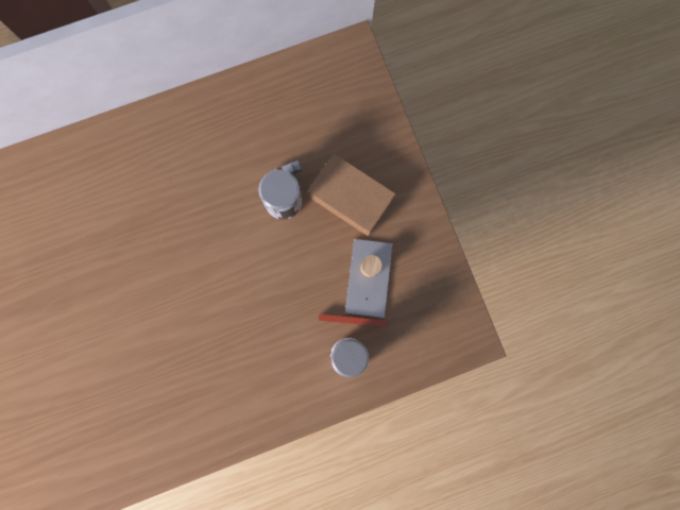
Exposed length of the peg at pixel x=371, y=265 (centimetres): 4.2
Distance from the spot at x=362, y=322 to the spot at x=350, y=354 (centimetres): 12.0
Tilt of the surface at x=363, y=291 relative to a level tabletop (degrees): 1
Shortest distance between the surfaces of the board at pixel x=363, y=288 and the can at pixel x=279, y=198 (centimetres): 12.4
